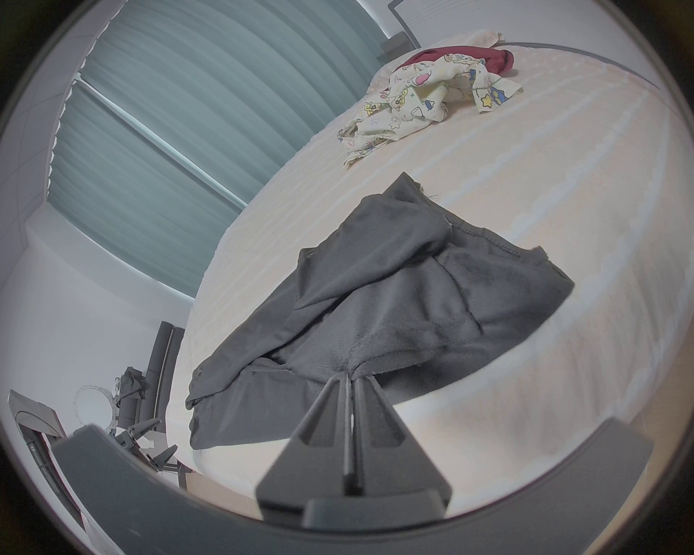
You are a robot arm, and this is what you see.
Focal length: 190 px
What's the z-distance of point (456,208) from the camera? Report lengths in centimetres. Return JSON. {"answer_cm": 16.6}
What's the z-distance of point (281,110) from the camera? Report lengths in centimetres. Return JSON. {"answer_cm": 103.9}
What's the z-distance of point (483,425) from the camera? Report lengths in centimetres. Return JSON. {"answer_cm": 7.9}
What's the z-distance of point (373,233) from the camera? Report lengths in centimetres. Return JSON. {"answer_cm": 18.1}
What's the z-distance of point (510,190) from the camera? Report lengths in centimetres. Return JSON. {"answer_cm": 13.3}
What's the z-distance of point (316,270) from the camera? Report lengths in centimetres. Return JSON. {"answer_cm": 23.0}
